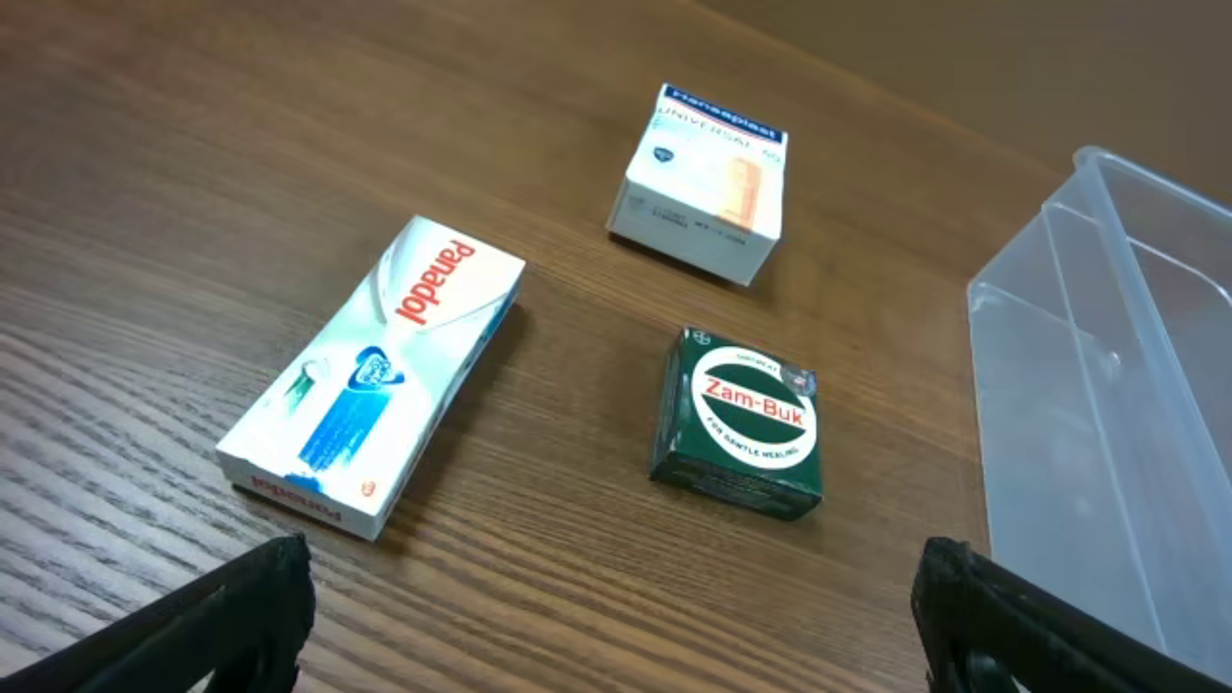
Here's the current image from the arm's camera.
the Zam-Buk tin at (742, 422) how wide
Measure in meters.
0.063 meters.
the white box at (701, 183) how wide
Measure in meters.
0.078 meters.
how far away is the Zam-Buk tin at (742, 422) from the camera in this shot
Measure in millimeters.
238 millimeters.
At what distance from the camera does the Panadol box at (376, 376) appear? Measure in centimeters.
20.0 centimeters.
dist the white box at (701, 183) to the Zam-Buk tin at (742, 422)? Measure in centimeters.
12.4 centimeters.
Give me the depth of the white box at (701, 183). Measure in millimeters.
300 millimeters.
